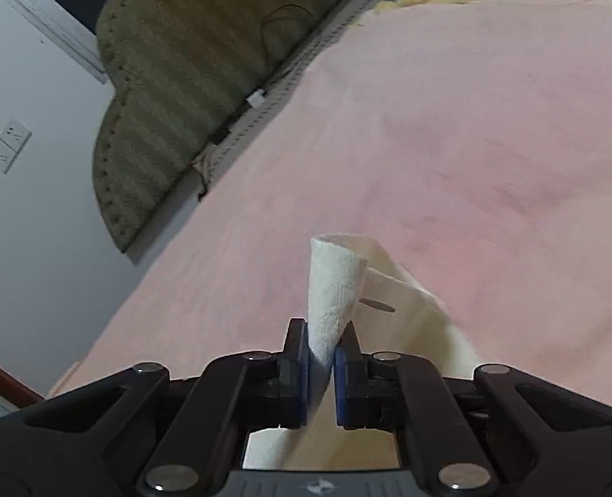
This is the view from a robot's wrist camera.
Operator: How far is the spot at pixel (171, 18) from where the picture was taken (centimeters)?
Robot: Around 124.1 centimeters.
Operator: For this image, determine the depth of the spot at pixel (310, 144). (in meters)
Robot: Its depth is about 0.526 meters.
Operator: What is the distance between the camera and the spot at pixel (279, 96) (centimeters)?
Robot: That's 113.0 centimeters.
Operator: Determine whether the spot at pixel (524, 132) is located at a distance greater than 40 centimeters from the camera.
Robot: No.
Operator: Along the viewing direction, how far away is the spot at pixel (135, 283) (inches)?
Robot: Maybe 60.2 inches.
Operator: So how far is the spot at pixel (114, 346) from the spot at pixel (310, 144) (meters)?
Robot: 0.418 meters
